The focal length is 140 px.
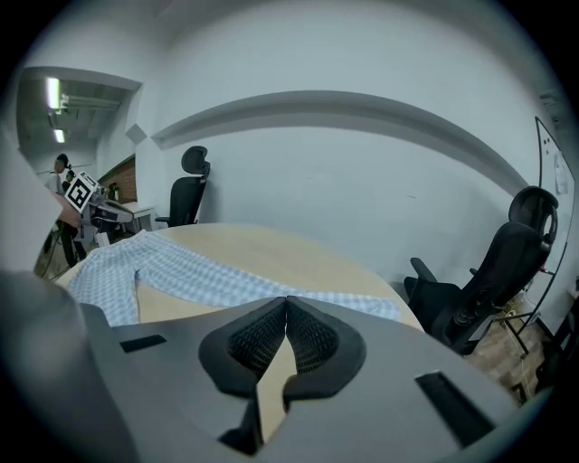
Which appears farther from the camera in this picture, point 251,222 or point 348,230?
point 251,222

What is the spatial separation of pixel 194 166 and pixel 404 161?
50.34 inches

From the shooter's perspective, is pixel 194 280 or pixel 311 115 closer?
pixel 194 280

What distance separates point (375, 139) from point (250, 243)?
88.7 centimetres

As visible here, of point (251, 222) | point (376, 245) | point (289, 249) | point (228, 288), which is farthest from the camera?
point (251, 222)

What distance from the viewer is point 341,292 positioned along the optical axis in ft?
0.89

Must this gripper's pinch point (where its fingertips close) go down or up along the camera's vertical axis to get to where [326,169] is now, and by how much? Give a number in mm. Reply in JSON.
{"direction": "up", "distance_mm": 409}

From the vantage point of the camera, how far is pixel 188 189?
2.317 feet

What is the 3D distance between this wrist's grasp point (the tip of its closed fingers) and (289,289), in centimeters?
18.3

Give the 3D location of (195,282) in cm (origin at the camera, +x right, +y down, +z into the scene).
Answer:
(-20.2, 11.8, 25.7)

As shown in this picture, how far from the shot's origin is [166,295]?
0.21 meters

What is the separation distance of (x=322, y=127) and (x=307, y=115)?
4.96 inches

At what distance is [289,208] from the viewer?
893mm

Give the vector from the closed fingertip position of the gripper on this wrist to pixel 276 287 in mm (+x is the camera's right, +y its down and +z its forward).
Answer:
(-18, 71, 172)

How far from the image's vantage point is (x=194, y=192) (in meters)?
0.82

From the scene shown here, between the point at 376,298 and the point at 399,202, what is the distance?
0.74 m

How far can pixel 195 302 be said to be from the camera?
0.690 ft

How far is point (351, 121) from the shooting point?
25.55 inches

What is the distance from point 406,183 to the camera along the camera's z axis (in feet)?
2.16

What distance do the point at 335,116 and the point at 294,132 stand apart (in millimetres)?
269

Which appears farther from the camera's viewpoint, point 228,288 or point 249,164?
point 249,164

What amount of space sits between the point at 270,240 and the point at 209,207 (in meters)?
0.84

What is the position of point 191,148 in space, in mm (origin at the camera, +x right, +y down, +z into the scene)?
(-560, -464, 630)

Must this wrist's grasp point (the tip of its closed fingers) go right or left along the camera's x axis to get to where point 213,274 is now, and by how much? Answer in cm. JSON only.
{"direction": "left", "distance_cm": 17.0}

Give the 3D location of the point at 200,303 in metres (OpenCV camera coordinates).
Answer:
(-0.163, 0.139, 0.211)

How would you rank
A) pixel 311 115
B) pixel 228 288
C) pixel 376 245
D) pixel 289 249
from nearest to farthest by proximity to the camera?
pixel 228 288 < pixel 289 249 < pixel 311 115 < pixel 376 245

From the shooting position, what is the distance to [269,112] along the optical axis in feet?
2.44
